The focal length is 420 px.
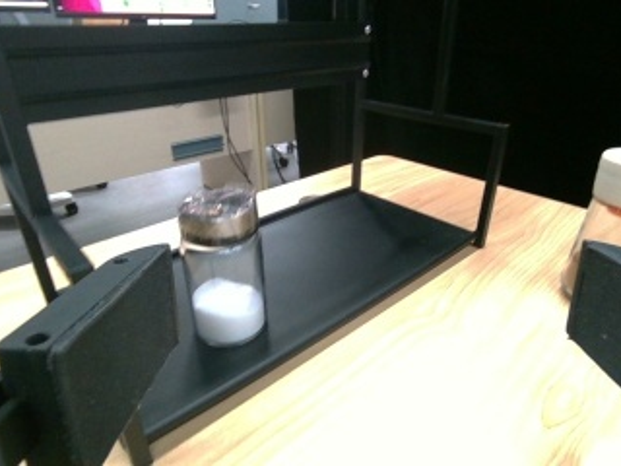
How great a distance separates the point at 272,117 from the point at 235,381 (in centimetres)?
170.7

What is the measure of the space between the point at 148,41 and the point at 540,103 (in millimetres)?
833

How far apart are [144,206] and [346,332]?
2.08m

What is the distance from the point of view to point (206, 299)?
1.044 feet

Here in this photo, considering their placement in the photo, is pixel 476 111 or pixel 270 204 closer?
pixel 270 204

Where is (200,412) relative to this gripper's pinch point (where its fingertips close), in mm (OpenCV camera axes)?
(-88, 114, 176)

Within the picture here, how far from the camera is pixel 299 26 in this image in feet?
1.38

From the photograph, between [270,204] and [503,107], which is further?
[503,107]

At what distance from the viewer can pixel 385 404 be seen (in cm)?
29.6

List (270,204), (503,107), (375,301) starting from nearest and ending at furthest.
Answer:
(375,301) → (270,204) → (503,107)

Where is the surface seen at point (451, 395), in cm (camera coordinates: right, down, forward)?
(10.2, 11.8, 30.1)

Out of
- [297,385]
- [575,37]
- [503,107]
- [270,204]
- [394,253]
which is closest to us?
[297,385]

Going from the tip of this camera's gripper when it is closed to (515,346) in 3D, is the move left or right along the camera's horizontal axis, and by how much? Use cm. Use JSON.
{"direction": "right", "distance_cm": 15.7}

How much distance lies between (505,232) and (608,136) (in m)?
0.45

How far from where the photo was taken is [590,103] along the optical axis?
31.39 inches

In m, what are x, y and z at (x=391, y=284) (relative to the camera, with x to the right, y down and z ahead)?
(0.077, 0.049, 0.401)

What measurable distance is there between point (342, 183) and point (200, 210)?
1.389 feet

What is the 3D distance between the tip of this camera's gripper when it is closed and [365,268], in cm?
32.2

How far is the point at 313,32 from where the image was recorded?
436mm

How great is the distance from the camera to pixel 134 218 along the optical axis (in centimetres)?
210.3

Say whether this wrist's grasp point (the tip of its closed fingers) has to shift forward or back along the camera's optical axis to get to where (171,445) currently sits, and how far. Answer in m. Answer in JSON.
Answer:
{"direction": "forward", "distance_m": 0.155}

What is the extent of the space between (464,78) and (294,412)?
0.95 metres

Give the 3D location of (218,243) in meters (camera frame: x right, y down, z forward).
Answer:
(-0.063, 0.007, 0.295)

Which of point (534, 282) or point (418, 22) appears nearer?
point (534, 282)

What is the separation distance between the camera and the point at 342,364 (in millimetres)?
331

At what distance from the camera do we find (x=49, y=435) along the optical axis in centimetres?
6.4

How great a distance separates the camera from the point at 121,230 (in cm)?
198.6
